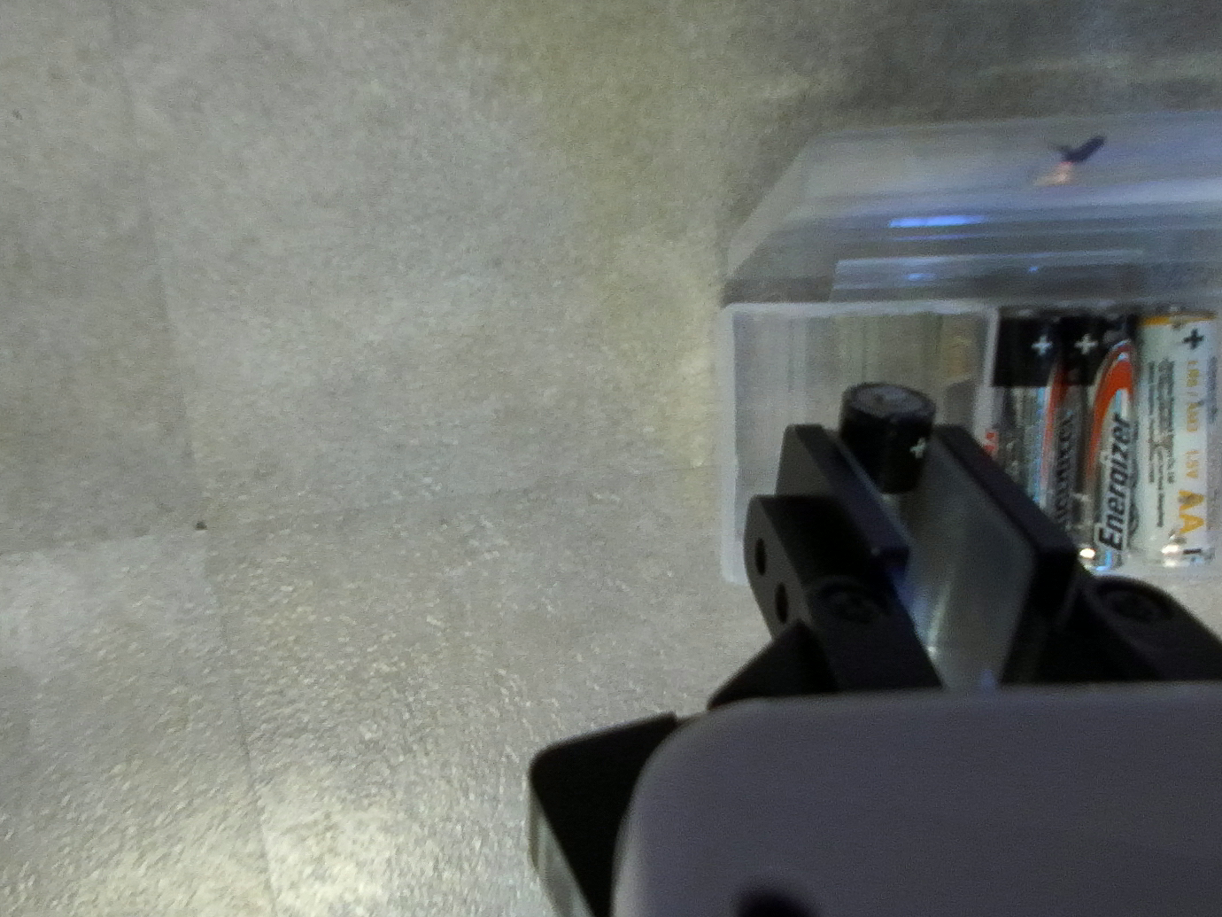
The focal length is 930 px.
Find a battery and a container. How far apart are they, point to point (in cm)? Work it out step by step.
Battery: pixel (888, 418), depth ≈ 14.5 cm
Container: pixel (734, 439), depth ≈ 20.9 cm
Offset across the image ≈ 0.9 cm
Depth offset = 20.9 − 14.5 = 6.4 cm
Straight-line distance = √(offset across the image² + depth offset²) = √(0.9² + 6.4²) = 6.5 cm
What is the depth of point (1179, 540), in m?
0.18
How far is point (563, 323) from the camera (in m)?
0.21
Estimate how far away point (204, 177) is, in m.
0.21
